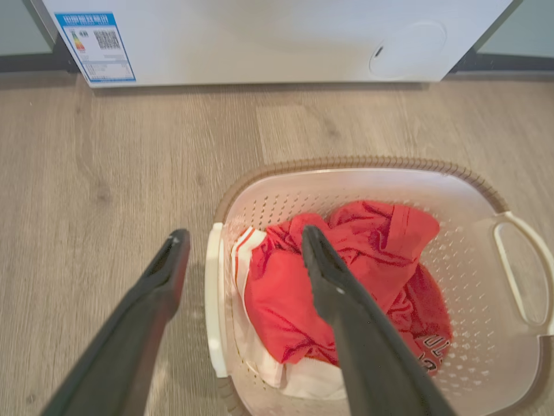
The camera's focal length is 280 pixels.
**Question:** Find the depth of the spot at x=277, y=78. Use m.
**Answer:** About 0.453 m.

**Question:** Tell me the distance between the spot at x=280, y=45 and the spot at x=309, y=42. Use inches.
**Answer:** 1.6 in

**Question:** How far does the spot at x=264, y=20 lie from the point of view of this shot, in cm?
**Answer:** The camera is 34.8 cm from the spot at x=264, y=20.

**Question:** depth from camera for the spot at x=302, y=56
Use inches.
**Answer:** 16.4 in from the camera.

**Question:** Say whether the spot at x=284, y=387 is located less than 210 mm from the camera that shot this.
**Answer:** No

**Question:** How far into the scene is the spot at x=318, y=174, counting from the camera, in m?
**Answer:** The depth is 0.279 m.

